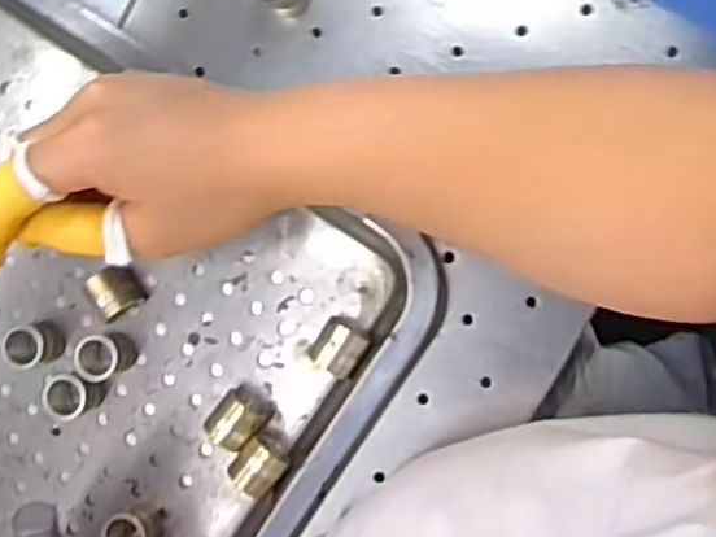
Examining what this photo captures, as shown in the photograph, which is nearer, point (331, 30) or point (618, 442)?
point (618, 442)

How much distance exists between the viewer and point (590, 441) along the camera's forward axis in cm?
29.3

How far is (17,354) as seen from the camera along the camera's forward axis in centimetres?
37.1

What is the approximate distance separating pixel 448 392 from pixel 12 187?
0.645ft

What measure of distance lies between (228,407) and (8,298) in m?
0.123

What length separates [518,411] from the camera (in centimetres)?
36.6

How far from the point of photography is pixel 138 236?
30.0 cm

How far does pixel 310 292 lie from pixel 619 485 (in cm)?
15.8

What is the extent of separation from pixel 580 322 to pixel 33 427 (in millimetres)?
253

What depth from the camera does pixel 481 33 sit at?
0.363 m

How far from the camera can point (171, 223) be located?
0.987ft

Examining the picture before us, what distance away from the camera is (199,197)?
0.300m

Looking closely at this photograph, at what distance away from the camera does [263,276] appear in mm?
374

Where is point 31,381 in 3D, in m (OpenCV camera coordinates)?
(-0.153, 0.053, 0.388)

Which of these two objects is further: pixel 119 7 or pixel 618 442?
pixel 119 7

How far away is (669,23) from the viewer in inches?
13.97

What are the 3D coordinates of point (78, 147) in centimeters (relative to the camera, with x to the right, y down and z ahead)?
(-9.5, -4.1, 28.1)

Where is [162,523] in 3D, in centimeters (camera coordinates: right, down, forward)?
(-8.8, 11.5, 37.8)

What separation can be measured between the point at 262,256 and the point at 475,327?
3.87 inches

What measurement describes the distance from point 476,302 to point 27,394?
8.35 inches
